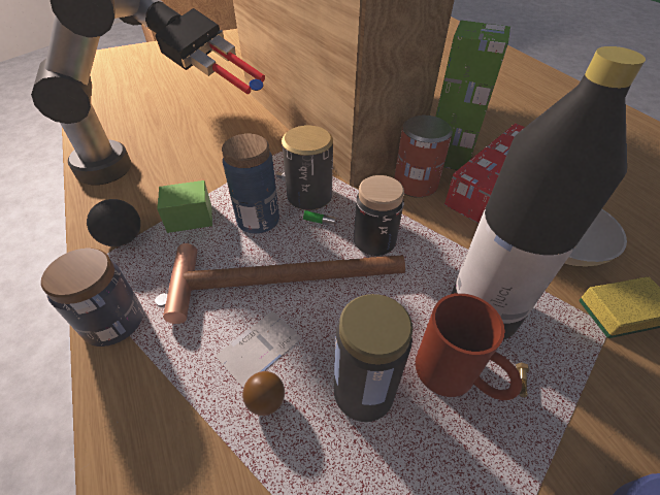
What's the distance between the hammer at pixel [262, 275] and the bottle at pixel [551, 190], in cm? Leave out the unit.
=> 33.5
What's the depth of the bottle at pixel [551, 190] in this frame, in cm? Leave out the unit.
=> 30.5
Please tell me the depth of the mug at pixel [467, 333] as seen from the camera. Answer in cm. Leave out the unit.
=> 43.1
I'd like to know which is nearer the camera: the jar at pixel [370, 356] or point [242, 259].
=> jar at pixel [370, 356]
Find how much deeper point [183, 81] is than point [250, 394] in this image. Answer in cm. Leave out the unit.
=> 53.4
Checking: how far is point [90, 89] from my camera right now, in cm? Leave out the unit.
=> 59.1
